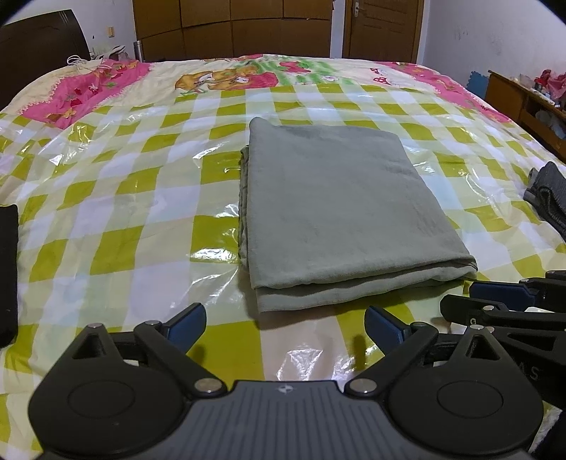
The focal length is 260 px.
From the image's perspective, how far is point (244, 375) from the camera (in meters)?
0.155

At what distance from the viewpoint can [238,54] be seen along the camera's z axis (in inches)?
71.25

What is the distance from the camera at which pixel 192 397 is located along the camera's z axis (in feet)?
0.183

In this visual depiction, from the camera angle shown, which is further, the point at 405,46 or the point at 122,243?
the point at 405,46

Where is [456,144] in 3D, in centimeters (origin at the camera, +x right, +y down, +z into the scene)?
(31.2, -17.8, 37.6)

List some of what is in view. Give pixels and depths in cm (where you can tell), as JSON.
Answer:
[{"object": "wooden shelf", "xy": [513, 99]}, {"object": "green-checked cover", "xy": [124, 198], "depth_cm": 27.4}]

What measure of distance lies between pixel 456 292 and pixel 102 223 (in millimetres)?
363

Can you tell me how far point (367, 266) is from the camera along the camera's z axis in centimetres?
17.6

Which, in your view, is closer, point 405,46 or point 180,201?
point 180,201

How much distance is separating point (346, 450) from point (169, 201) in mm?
281

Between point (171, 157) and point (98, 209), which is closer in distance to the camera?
point (98, 209)

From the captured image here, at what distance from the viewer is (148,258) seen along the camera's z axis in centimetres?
21.3

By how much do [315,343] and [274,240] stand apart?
0.079m

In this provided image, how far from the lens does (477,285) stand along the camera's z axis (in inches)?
6.23

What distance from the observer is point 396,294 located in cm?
18.8

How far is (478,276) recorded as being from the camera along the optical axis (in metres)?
0.200

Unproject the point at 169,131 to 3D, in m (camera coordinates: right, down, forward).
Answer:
(-0.199, -0.196, 0.399)

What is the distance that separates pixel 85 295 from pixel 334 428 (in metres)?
0.237
